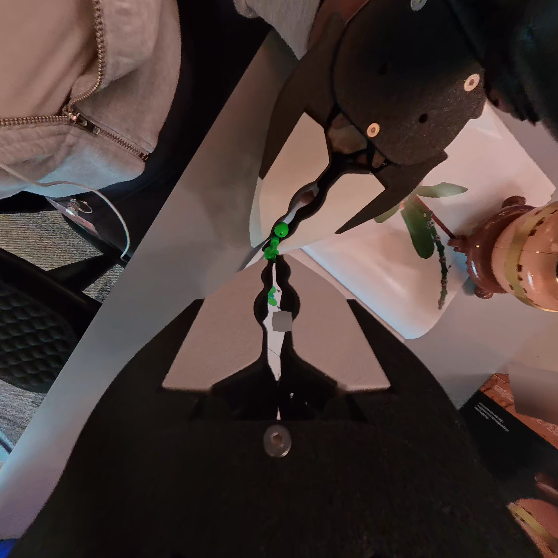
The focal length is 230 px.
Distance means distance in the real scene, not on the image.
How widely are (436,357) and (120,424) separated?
0.955ft

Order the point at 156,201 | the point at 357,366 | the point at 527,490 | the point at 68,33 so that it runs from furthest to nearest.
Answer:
the point at 156,201 > the point at 527,490 > the point at 68,33 > the point at 357,366

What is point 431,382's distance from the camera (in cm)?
6.5

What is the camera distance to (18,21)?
0.402ft

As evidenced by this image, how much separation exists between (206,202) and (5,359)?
0.994 ft

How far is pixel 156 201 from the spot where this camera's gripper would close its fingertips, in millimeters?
253

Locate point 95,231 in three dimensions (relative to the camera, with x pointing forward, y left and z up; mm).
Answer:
(355, 279, 72)

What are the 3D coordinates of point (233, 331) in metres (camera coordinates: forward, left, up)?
(0.080, 0.016, -0.018)

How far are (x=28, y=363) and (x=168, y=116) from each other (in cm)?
32.1

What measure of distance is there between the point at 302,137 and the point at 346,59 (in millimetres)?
34

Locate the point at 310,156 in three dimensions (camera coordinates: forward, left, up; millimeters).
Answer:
(128, -17, 67)

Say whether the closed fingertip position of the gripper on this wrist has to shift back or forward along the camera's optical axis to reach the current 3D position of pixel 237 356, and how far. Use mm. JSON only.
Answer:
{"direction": "back", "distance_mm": 72}

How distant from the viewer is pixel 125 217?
1.055ft

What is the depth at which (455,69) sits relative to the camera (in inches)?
3.94

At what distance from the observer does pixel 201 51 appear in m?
0.257

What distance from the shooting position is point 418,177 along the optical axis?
0.436 feet

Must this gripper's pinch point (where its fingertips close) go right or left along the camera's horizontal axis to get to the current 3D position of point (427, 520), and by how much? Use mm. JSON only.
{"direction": "right", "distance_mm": 27}

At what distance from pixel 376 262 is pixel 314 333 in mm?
169

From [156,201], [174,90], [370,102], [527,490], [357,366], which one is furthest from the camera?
[156,201]

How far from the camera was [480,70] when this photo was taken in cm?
10.0

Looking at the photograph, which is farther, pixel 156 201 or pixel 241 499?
pixel 156 201

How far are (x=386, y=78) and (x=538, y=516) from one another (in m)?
0.317

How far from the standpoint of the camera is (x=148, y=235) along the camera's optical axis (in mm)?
211

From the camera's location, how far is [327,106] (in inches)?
4.46

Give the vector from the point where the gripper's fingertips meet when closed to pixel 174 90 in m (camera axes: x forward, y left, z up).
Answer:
(0.098, 0.106, 0.183)

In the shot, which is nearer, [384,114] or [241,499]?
[241,499]

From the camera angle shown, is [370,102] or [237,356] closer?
[237,356]
